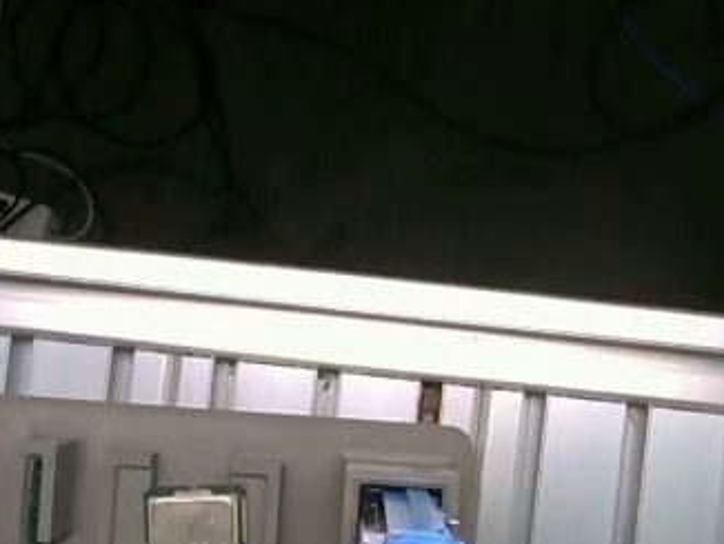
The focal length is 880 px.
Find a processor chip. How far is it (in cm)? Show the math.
Pixel: (196, 522)
Edges: (147, 537), (245, 537)
Size in the image = 245 - 147 = 98 px
Real size ~ 3.5 cm
Depth = focal length * real size / size in the image = 880 * 3.5 / 98 = 31.4 cm
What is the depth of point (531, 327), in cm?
33.6
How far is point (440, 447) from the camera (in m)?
0.330
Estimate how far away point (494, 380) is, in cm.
33.7
